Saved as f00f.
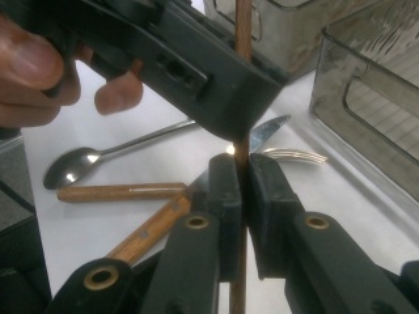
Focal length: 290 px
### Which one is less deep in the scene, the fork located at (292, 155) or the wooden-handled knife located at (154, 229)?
The wooden-handled knife

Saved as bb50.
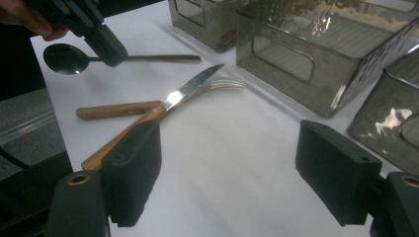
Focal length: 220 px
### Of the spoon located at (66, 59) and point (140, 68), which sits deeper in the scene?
Point (140, 68)

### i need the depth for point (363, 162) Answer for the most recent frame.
Approximately 6.5 cm

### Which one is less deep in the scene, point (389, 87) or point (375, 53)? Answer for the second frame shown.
Point (389, 87)

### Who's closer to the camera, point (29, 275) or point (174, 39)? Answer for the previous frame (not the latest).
Point (174, 39)

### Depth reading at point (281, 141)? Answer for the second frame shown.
Approximately 22.1 cm

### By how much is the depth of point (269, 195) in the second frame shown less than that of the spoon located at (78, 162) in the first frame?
5.8 cm

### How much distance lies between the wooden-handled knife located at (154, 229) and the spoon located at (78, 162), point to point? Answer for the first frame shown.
Approximately 10.0 cm

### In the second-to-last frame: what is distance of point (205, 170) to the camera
Approximately 21.1 cm

